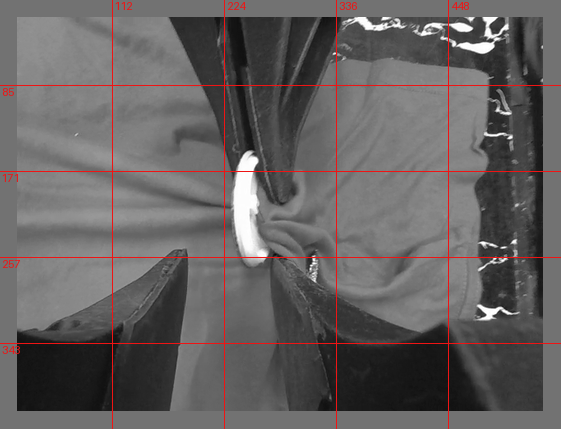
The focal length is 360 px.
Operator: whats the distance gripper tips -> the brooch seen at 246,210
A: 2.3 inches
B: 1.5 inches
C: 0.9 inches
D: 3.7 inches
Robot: B
